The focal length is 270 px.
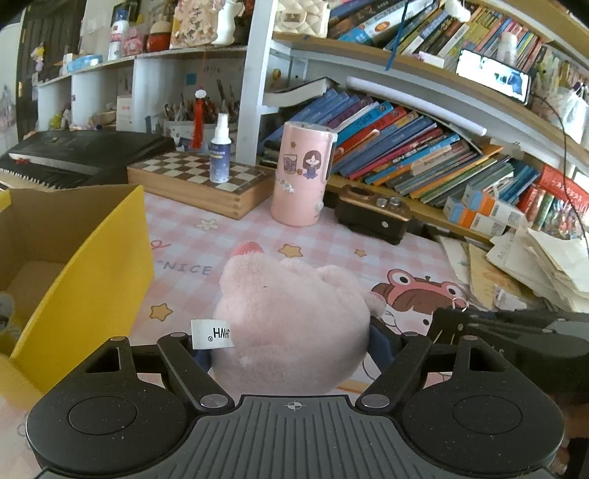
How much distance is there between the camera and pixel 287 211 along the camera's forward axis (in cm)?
43.6

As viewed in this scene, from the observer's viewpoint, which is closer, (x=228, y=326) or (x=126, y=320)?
(x=228, y=326)

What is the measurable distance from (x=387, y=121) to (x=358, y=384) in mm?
491

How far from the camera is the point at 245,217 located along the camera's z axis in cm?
44.9

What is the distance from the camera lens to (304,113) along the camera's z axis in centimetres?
54.0

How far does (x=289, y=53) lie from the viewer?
0.508 m

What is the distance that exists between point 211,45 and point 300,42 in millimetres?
192

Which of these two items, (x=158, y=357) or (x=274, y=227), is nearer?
(x=158, y=357)

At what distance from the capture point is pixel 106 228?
0.179m

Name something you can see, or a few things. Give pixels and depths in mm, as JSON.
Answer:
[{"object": "wooden chessboard box", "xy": [199, 184], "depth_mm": 428}, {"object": "pink cylinder appliance", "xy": [302, 173], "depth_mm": 398}, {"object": "spray bottle", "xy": [220, 151], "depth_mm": 405}, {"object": "pink checked desk mat", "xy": [221, 243], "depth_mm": 378}, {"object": "yellow cardboard box", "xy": [92, 265], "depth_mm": 161}, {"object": "keyboard", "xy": [74, 155], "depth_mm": 522}]

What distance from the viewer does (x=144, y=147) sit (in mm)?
540

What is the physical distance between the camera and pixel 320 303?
11.3 centimetres

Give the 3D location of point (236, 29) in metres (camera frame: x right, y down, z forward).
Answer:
(-0.128, -0.477, 0.431)

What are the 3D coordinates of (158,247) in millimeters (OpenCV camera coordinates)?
(-190, -9, 347)

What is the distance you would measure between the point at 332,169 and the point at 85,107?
0.975 meters

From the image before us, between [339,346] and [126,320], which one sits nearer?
[339,346]

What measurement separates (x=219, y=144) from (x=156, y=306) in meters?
0.268

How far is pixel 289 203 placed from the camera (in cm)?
42.7
